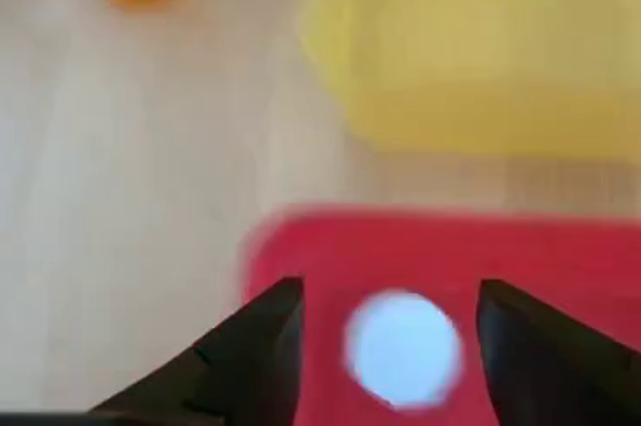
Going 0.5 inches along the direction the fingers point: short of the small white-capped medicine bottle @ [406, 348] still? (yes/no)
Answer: Yes.
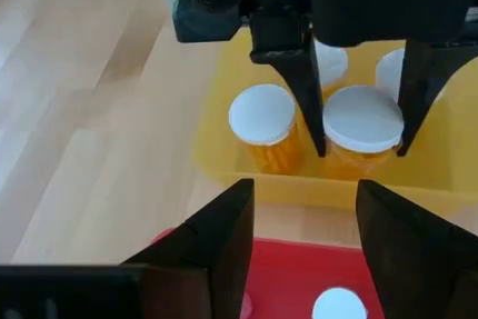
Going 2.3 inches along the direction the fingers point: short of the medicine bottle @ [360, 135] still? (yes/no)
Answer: Yes.
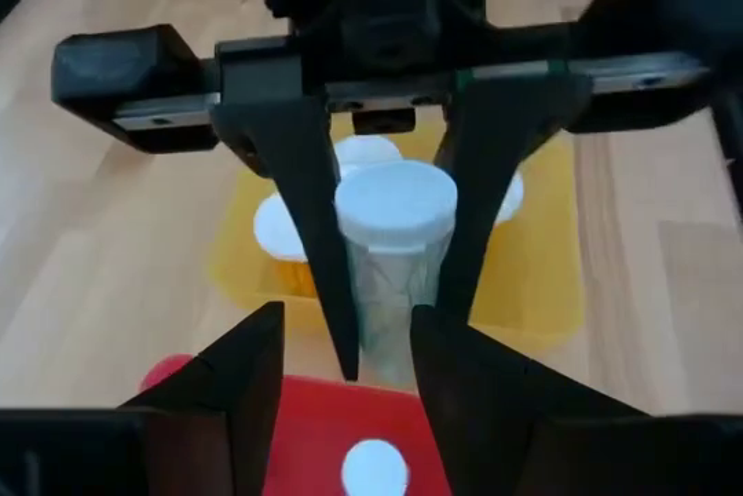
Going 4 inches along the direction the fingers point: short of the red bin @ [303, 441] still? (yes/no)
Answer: No.
